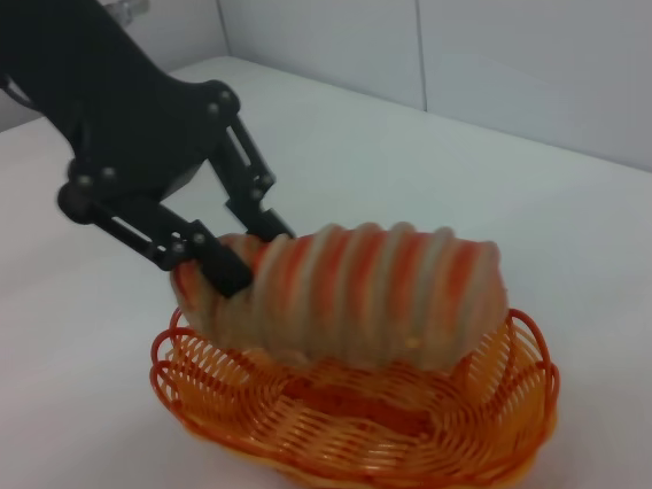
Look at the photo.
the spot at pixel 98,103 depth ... 258 mm
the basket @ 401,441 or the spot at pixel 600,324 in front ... The basket @ 401,441
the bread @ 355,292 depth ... 279 mm
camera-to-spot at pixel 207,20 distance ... 959 mm
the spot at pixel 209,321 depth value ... 305 mm
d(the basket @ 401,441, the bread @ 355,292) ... 84 mm
